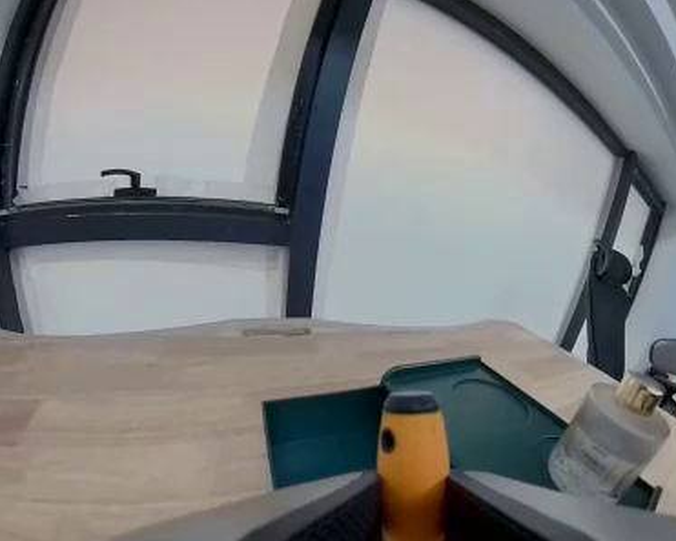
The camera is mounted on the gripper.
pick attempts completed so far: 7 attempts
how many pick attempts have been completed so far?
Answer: 7 attempts
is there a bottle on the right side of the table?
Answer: yes, there is
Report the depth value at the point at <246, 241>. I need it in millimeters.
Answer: 725 mm
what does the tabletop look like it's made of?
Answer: it looks like it's made of light wood.
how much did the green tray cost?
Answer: can't tell from the photo
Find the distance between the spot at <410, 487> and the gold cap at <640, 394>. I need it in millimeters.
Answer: 148 mm
